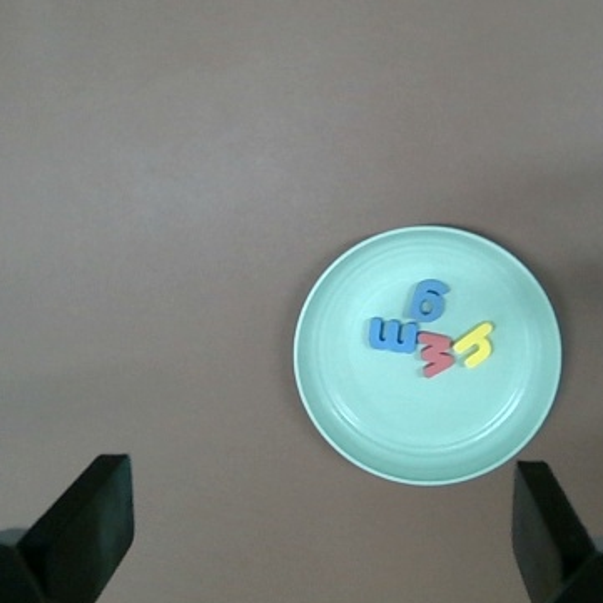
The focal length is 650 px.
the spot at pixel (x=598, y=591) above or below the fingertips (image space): below
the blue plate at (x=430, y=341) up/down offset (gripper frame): down by 4.0 cm
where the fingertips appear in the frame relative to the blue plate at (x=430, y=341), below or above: below
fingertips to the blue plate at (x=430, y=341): 34.3 cm
